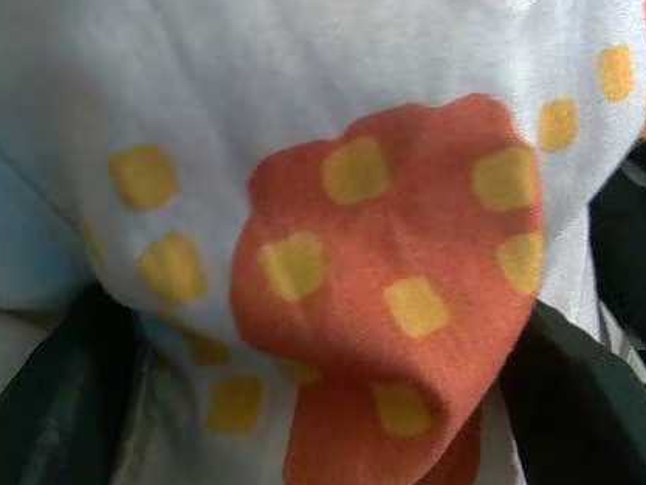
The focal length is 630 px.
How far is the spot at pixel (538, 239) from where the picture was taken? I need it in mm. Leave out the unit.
77
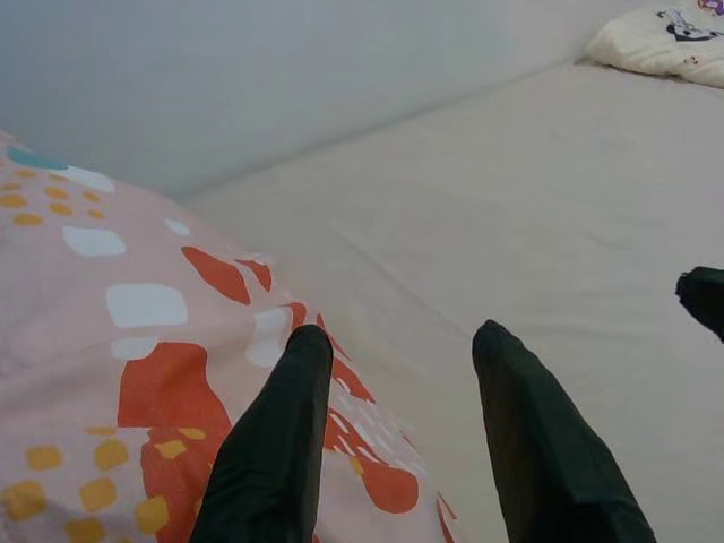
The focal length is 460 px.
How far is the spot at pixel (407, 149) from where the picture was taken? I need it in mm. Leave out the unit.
854
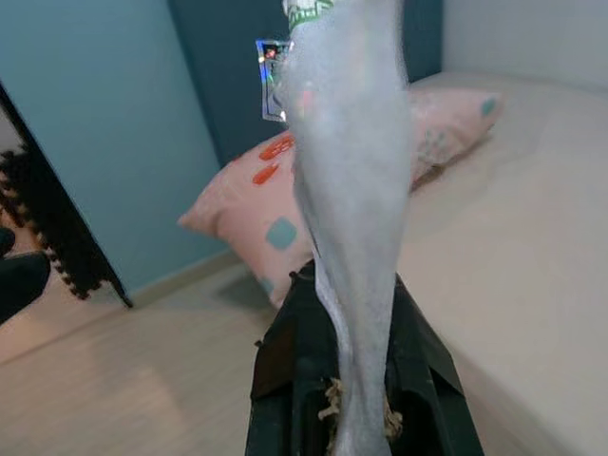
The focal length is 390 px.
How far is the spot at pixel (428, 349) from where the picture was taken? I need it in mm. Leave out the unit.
67
